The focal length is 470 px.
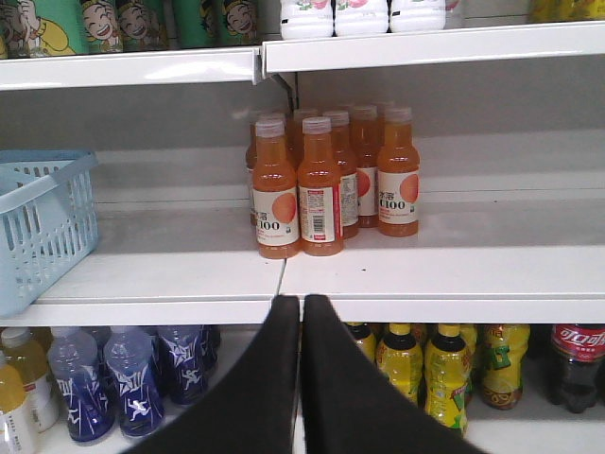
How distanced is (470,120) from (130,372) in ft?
2.291

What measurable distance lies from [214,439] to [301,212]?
0.615m

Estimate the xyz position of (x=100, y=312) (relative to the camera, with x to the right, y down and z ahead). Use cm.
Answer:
(-25.5, 12.7, 59.9)

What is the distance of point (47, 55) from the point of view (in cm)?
52.9

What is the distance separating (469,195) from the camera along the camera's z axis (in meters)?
0.862

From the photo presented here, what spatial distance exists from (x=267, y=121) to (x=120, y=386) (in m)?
0.464

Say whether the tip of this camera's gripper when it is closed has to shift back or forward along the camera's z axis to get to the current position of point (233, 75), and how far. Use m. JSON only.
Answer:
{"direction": "forward", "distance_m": 0.364}

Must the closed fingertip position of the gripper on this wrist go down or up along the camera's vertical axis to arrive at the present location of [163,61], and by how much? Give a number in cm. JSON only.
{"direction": "up", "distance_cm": 18.5}

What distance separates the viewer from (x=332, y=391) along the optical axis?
0.245 feet

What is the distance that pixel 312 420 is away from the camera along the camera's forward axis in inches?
3.28

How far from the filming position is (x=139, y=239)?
0.783 meters

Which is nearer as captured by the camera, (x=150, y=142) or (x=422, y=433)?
(x=422, y=433)

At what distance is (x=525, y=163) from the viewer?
84.0 cm

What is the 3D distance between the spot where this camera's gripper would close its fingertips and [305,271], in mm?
525

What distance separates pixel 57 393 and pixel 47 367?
62 millimetres

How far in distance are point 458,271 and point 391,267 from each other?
0.086 m

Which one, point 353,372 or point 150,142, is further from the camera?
point 150,142

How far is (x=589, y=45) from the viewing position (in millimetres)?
443

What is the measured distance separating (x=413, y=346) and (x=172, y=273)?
0.361 meters

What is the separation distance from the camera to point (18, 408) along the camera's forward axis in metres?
0.704

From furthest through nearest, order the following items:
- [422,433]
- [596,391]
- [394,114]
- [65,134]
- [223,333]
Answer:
[223,333] → [65,134] → [596,391] → [394,114] → [422,433]

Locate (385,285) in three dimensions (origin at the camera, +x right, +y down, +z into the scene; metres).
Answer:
(0.107, 0.092, 0.597)

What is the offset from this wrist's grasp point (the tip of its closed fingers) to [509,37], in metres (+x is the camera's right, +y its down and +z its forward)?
(0.197, -0.196, 0.325)

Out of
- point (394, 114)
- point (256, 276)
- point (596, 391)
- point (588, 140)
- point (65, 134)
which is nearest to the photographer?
point (256, 276)

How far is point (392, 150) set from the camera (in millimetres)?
703

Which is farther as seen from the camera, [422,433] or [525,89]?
[525,89]

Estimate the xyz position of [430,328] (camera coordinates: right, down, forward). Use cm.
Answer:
(19.2, 17.2, 69.6)
